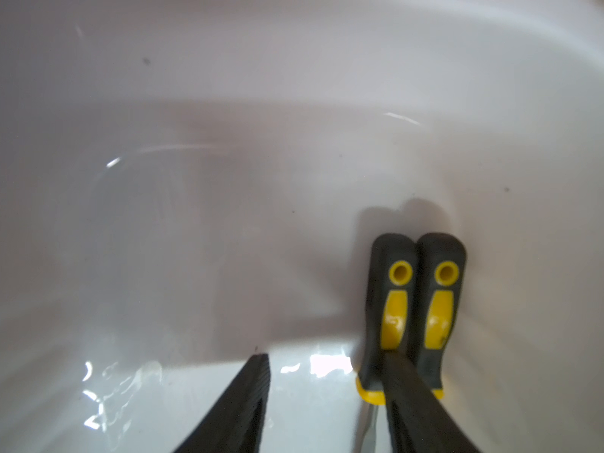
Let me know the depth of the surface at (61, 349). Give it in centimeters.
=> Roughly 10 cm from the viewpoint.
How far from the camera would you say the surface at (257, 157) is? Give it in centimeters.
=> Roughly 9 cm.
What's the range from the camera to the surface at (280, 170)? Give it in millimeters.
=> The depth is 93 mm.
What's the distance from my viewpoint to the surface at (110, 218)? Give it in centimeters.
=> Maybe 10 cm.
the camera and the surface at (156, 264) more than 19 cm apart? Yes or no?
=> No.
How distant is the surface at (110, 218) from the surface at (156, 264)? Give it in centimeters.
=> I'd say 2 cm.
